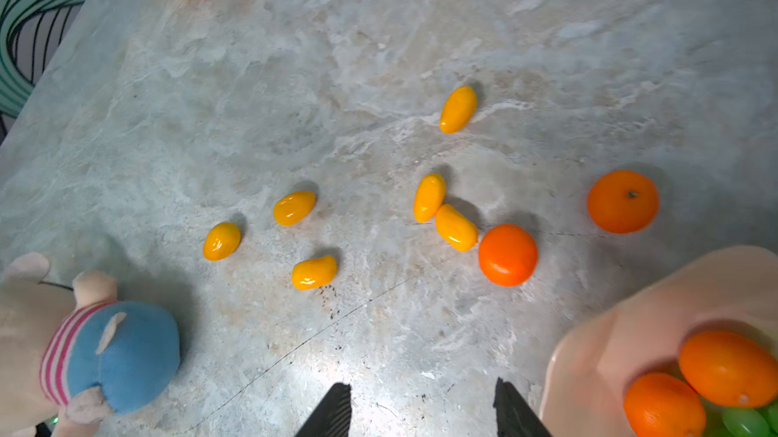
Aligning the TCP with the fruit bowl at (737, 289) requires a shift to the right.
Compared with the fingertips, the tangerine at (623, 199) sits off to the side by 13.9 cm right.
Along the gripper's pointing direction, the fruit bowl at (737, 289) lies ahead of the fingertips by 7.4 cm.
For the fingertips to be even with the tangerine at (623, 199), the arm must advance 12.6 cm.
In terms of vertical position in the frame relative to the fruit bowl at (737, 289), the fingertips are further down.
